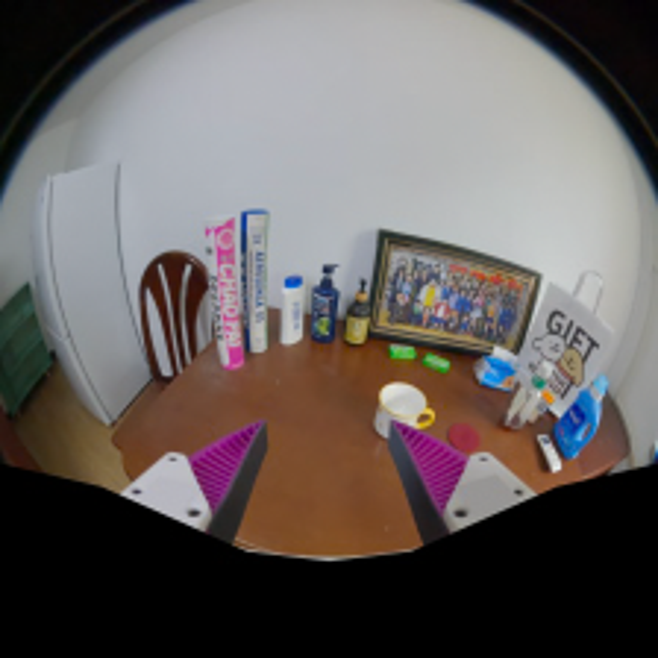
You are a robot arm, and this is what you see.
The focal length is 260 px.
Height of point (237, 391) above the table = 0 mm
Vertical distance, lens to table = 447 mm
